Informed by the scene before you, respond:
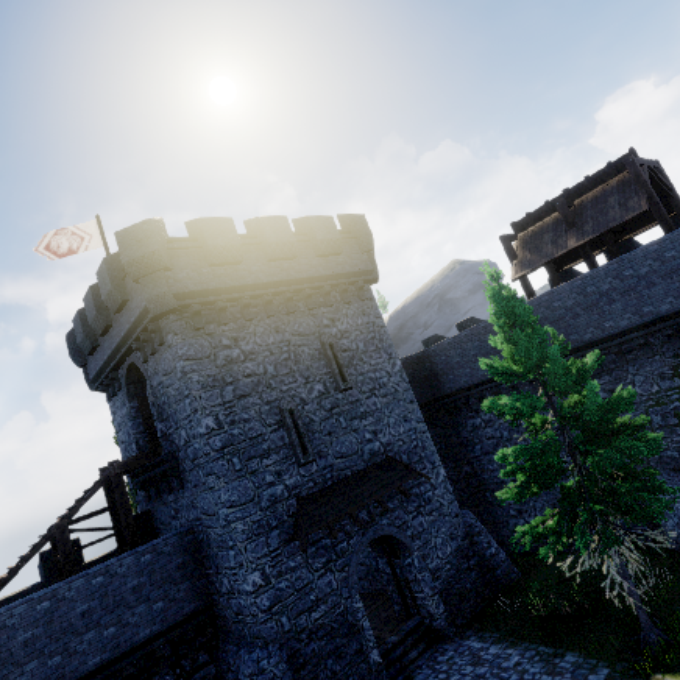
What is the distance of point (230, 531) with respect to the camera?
16228mm

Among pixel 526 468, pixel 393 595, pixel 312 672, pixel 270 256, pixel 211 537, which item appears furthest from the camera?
pixel 393 595

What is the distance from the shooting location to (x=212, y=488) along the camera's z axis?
651 inches

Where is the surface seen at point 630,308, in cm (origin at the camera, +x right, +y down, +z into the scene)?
(1086, -126, 1869)

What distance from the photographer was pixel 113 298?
1855 cm

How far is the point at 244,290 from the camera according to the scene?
18741mm

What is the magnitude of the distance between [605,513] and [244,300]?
13156mm

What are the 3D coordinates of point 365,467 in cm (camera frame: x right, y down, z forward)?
(95, 481, 1972)

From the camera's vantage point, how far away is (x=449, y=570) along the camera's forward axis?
20396 millimetres

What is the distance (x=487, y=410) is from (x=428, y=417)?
11388 mm

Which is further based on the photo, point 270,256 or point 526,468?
point 270,256

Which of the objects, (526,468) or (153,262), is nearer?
(526,468)

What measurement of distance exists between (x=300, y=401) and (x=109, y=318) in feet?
28.0

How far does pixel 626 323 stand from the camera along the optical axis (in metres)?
18.9

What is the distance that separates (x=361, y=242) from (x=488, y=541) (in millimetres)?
14039

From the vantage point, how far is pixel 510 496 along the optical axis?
14218mm

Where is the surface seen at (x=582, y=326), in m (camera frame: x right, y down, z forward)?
(9.74, -0.60, 20.17)

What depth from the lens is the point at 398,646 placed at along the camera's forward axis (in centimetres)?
1862

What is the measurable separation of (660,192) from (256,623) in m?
21.8

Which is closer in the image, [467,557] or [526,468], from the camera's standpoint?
[526,468]

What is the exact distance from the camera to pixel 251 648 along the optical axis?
15906 millimetres

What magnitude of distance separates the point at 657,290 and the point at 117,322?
2034cm

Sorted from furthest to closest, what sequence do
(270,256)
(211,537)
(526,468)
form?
(270,256) > (211,537) > (526,468)
